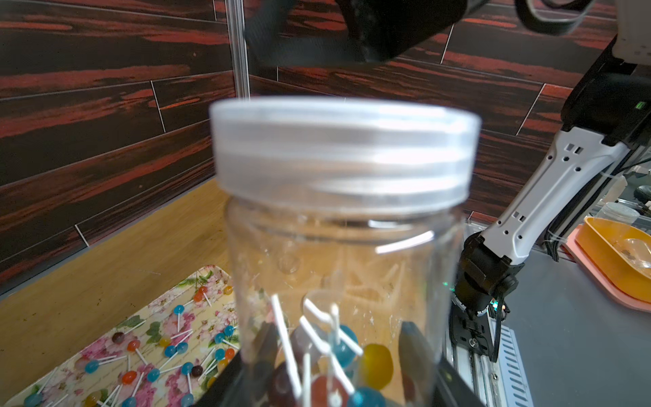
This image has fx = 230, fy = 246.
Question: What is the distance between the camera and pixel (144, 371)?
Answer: 31.5 cm

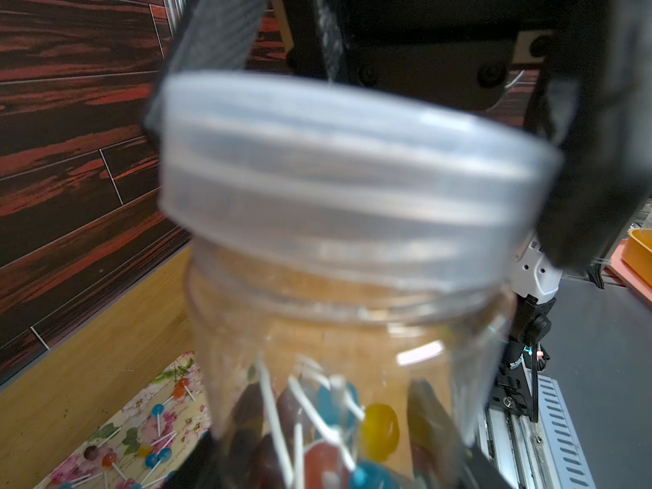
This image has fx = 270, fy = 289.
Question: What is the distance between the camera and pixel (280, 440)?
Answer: 6.9 cm

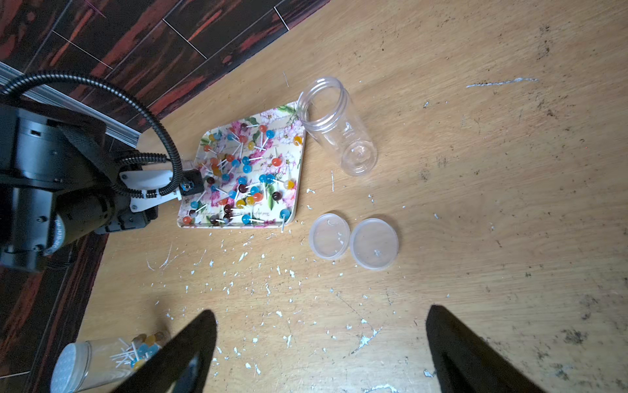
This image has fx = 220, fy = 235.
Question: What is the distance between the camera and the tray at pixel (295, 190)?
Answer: 32.5 cm

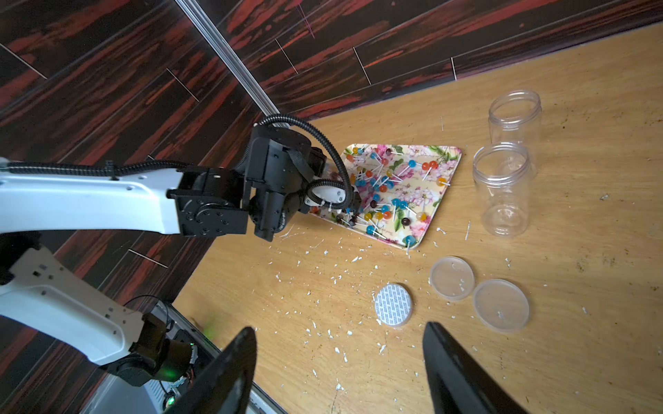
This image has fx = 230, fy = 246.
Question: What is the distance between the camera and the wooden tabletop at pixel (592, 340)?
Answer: 22.4 cm

